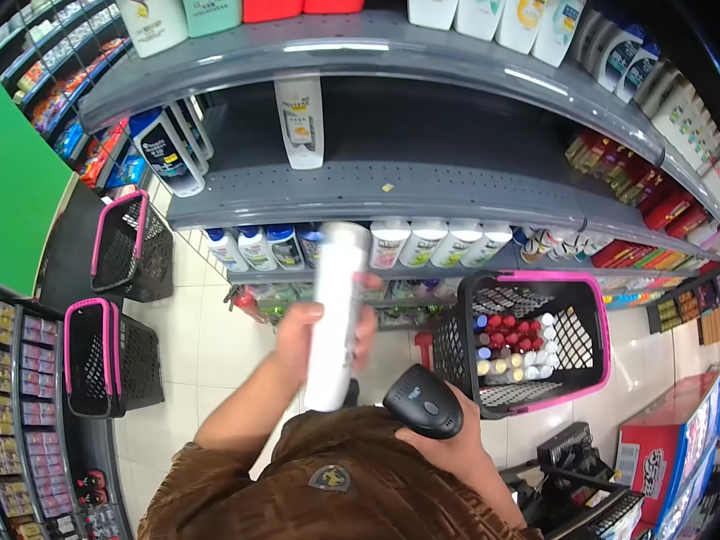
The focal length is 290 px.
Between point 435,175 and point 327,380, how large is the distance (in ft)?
1.315

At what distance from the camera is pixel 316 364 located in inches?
11.88

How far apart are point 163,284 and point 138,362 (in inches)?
20.01

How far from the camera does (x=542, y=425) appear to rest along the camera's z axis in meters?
1.333

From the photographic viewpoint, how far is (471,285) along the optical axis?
25.52 inches

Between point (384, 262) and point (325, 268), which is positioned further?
point (384, 262)

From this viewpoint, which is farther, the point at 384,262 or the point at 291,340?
the point at 384,262

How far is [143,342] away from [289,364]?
1.387 metres

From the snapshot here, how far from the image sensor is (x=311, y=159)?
0.457 meters

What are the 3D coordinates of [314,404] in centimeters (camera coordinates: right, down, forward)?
(-5.0, 15.2, 29.4)

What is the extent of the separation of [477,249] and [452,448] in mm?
542

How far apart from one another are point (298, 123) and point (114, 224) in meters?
1.564

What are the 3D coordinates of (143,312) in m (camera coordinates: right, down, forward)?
(-1.338, 0.246, 1.378)

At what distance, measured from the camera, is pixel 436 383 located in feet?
0.924

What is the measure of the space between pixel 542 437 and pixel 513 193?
1.668 m

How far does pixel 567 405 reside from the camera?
1.379 meters

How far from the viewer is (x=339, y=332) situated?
11.74 inches

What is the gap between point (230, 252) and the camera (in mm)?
634

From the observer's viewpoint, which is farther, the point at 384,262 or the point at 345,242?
the point at 384,262

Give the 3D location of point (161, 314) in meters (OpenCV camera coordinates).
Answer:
(-1.210, 0.258, 1.422)

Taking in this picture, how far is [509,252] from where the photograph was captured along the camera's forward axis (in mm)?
848
